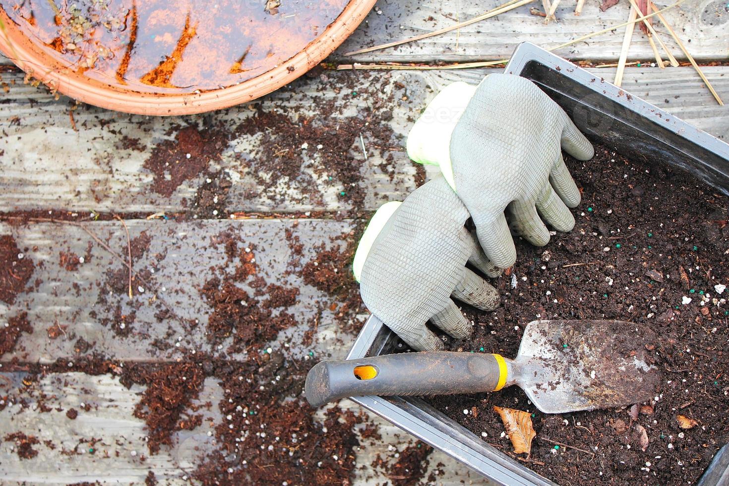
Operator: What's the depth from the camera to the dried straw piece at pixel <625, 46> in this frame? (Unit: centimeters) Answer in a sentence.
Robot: Relative to the camera, the dried straw piece at pixel <625, 46> sits at a depth of 79.6 centimeters.
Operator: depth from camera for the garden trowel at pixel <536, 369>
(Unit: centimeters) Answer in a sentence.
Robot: The garden trowel at pixel <536, 369> is at a depth of 66.2 centimeters.
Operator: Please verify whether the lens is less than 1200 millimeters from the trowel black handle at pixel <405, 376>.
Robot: yes
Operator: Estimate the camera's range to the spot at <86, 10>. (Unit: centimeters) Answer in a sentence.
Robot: Along the camera's viewing axis, the spot at <86, 10> is 78.2 centimeters out.
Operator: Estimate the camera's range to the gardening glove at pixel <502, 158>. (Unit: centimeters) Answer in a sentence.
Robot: From the viewpoint of this photo, the gardening glove at pixel <502, 158> is 61.7 centimeters away.
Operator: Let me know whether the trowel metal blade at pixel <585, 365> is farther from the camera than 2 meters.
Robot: no
